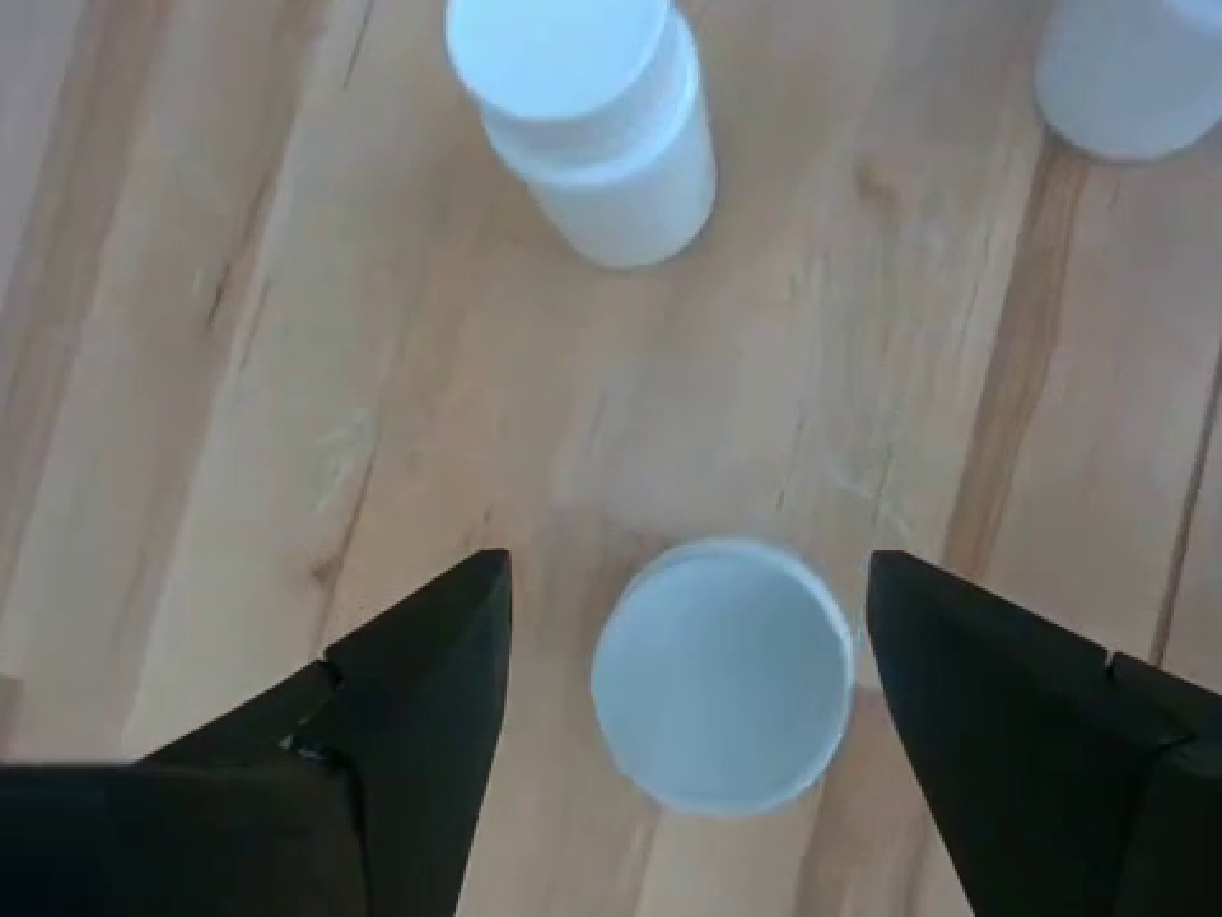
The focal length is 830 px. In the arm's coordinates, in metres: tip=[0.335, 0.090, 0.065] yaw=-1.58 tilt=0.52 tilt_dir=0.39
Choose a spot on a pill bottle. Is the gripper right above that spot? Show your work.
Pill bottle: pixel (721, 676)
Going straight down, the gripper lands at: (711, 594)
Error right in the image ≈ 0.001 m
Error up in the image ≈ -0.011 m
Image right, in the arm's axes = (cos(yaw), sin(yaw)) = (cos(-1.58), sin(-1.58)) = (-0.009, -1.000)
Image up, in the arm's axes = (-sin(yaw), cos(yaw)) = (1.000, -0.009)
Move = error right · image right + error up · image up = 0.001 · (-0.009, -1.000) + (-0.011) · (1.000, -0.009) = (-0.011, -0.001) m
Goal = tip + move = (0.335, 0.090) + (-0.011, -0.001) = (0.324, 0.089) m
Length of the move = √((-0.011)² + (-0.001)²) = 0.011 m
Lined up (within 0.02 m)? 0.011 < 0.02, so yes
